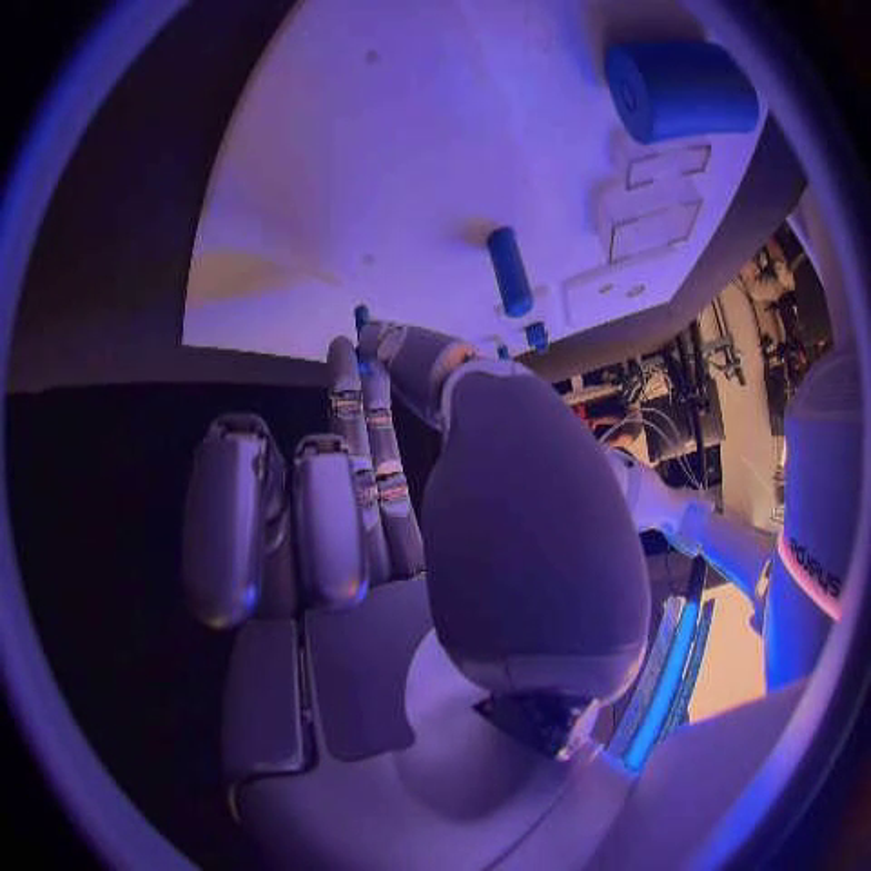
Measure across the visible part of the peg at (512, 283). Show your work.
Actual span ≈ 4.4 cm
Opposite edges: (498, 230), (522, 317)
Span in the image = √((522 − 498)² + (317 − 230)²) = 90 px
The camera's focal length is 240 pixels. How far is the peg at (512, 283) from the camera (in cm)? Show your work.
Distance from the camera = focal length × actual span ÷ span in the image = 240 × 4.4 ÷ 90 = 11.7 cm
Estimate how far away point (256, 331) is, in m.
0.15
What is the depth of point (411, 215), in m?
0.10
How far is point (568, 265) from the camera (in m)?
0.16
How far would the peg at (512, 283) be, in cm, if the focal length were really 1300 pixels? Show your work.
Distance from the camera = focal length × actual span ÷ span in the image = 1300 × 4.4 ÷ 90 = 63.6 cm
